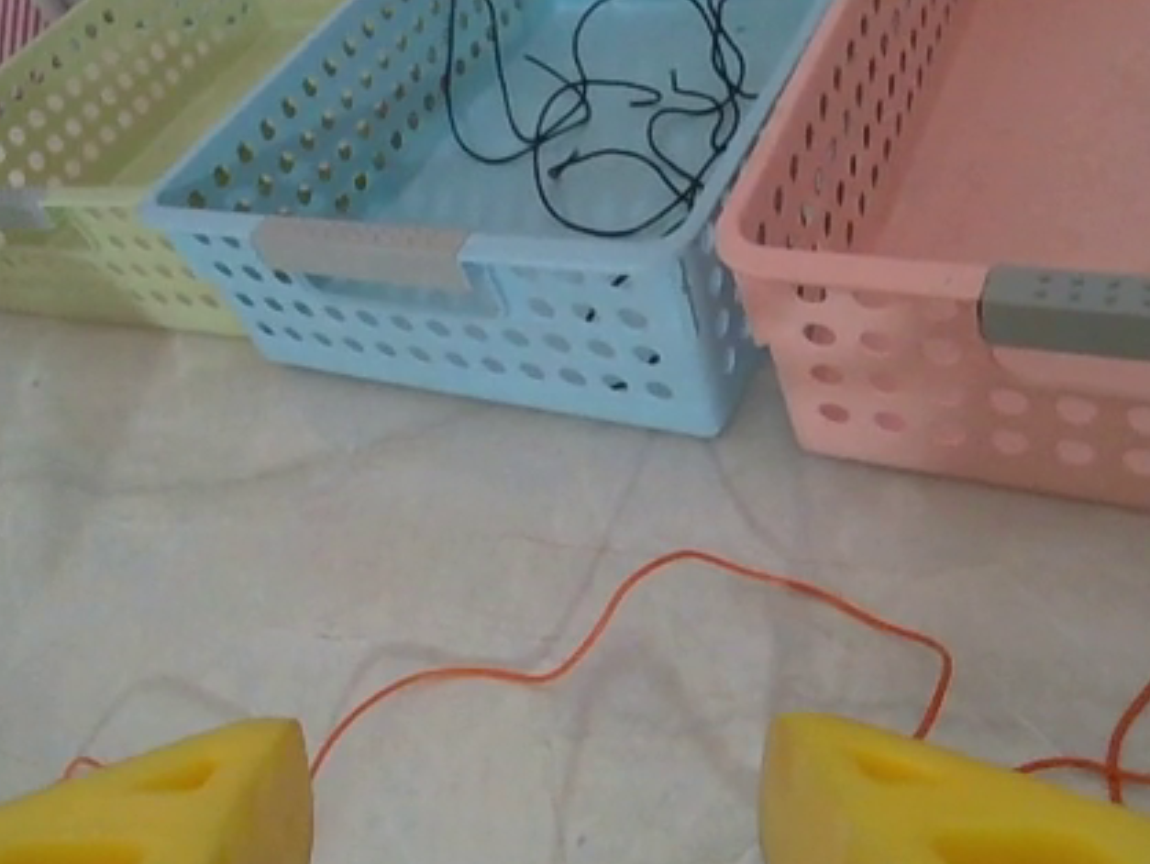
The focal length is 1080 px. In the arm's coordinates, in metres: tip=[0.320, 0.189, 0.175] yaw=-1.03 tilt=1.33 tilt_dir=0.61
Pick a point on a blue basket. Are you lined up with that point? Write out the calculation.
Blue basket: pixel (502, 326)
Going straight down, the gripper lands: below the picture
Error right in the picture ≈ -0.040 m
Error up in the picture ≈ 0.208 m
Picture right, in the arm's axes = (cos(yaw), sin(yaw)) = (cos(-1.03), sin(-1.03)) = (0.515, -0.857)
Picture up, in the arm's axes = (-sin(yaw), cos(yaw)) = (0.857, 0.515)
Move = error right · picture right + error up · picture up = -0.040 · (0.515, -0.857) + 0.208 · (0.857, 0.515) = (0.158, 0.141) m
Goal = tip + move = (0.320, 0.189) + (0.158, 0.141) = (0.478, 0.330) m
Distance to move = √(0.158² + 0.141²) = 0.212 m
Lined up (within 0.02 m)? 0.212 ≥ 0.02, so no
